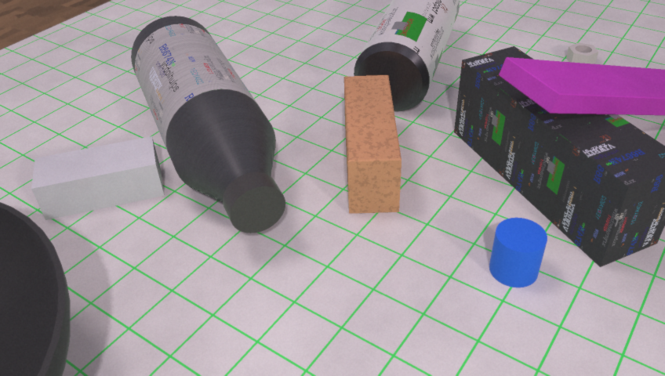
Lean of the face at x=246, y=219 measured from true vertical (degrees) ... 0
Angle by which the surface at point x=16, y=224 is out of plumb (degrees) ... 6
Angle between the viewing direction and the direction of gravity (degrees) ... 50
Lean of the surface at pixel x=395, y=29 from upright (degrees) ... 84
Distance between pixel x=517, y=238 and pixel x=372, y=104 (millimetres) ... 124
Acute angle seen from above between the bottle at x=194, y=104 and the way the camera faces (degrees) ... 23
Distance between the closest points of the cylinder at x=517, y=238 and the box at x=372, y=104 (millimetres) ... 59
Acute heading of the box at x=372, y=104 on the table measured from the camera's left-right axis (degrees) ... 89
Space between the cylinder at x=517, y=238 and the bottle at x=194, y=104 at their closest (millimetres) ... 107
